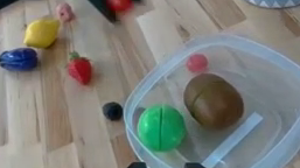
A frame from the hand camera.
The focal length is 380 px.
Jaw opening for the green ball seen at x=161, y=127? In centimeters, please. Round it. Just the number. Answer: 5
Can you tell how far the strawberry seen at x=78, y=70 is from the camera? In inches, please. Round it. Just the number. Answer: 20
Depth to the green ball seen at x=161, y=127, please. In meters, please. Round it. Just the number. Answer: 0.37
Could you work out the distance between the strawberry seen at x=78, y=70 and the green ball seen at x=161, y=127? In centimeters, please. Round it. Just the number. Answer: 18
